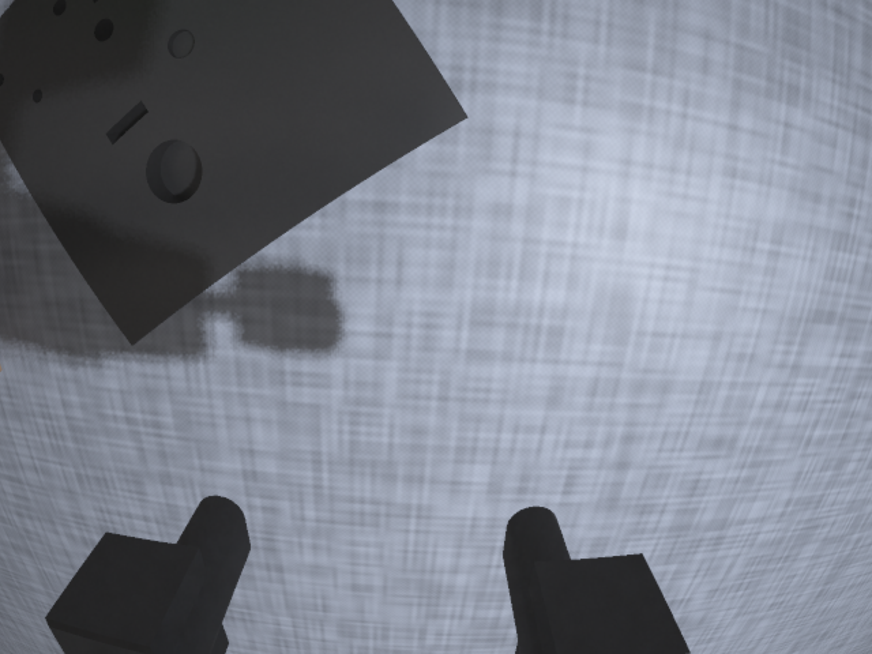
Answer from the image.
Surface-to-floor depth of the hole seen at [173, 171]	1.3cm
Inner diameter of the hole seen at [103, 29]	1.0cm
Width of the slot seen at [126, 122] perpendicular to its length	0.6cm
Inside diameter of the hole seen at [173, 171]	2.6cm
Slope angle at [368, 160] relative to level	0 deg
